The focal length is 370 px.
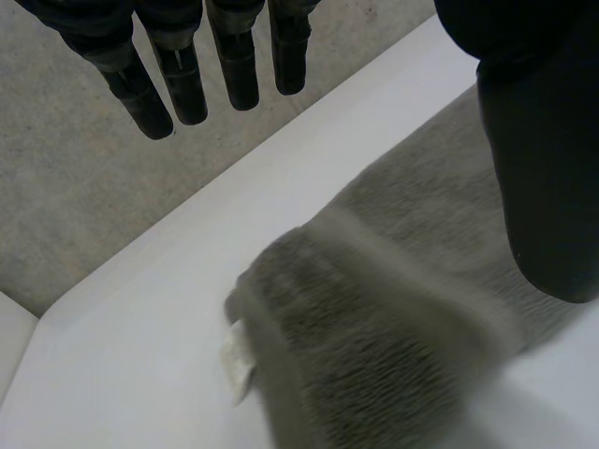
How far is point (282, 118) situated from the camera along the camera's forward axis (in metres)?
0.667

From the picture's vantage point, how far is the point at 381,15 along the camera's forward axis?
68.7 cm

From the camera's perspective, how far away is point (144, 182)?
23.81 inches

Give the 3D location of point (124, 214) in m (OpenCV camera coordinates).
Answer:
(-0.291, -0.021, 0.607)

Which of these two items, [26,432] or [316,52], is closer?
[26,432]

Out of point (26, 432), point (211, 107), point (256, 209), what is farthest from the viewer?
point (211, 107)

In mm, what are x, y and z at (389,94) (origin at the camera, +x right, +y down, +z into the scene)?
(134, -201, 550)

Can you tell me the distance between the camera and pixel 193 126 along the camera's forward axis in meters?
0.611

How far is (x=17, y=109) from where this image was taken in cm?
51.0

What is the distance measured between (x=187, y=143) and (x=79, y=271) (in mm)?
278

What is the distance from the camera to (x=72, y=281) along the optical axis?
601mm

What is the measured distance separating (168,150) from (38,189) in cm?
19.7

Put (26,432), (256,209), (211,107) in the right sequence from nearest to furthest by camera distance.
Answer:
(26,432) → (256,209) → (211,107)

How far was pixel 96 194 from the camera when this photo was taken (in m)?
0.581

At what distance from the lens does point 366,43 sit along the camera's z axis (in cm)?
69.2

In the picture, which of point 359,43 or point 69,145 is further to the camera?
point 359,43

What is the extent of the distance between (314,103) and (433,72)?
226 millimetres

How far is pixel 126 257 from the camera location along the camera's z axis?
57.0cm

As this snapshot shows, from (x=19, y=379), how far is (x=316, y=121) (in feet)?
1.759

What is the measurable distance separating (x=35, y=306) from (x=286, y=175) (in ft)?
1.520

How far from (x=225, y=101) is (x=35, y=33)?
26.9 cm

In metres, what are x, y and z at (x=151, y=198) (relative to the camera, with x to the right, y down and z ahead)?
(-0.251, -0.049, 0.616)

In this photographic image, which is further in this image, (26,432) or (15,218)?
(15,218)
